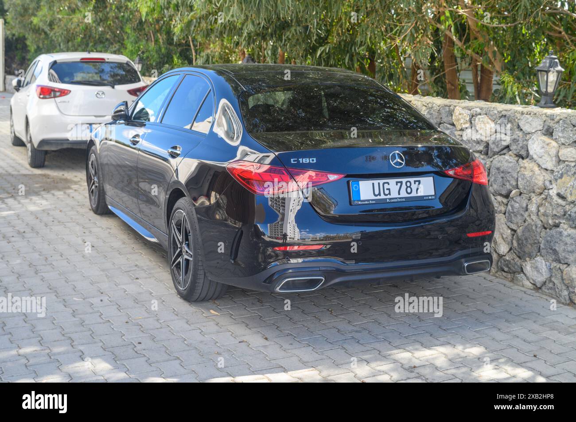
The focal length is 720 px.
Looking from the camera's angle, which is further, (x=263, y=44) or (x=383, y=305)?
(x=263, y=44)

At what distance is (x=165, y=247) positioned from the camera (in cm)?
584

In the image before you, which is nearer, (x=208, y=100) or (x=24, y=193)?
(x=208, y=100)

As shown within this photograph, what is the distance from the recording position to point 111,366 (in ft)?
14.1

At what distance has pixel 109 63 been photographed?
1120cm

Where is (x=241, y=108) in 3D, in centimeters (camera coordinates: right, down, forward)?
(-32, -72, 505)

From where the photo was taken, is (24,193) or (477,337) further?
(24,193)

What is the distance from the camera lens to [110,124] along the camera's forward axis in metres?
7.30

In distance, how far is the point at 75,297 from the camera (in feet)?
18.3

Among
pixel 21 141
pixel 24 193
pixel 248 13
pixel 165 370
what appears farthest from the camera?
pixel 21 141

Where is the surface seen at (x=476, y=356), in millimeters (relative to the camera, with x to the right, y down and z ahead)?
(1182, 913, 4508)

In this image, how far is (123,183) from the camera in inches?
267

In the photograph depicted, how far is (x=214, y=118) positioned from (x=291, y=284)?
146 centimetres

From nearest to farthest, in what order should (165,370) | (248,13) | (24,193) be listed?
(165,370), (248,13), (24,193)

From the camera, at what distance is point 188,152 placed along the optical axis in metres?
5.29

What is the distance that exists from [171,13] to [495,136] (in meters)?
7.52

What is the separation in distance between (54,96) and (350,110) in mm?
6676

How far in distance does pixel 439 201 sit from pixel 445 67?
18.2 ft

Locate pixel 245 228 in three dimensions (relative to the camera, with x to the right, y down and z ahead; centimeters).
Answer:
(-27, 11, 453)

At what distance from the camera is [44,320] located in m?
5.10

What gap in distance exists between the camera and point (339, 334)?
4867 millimetres

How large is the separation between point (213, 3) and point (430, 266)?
5.00 meters

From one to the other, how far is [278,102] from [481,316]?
2143 mm
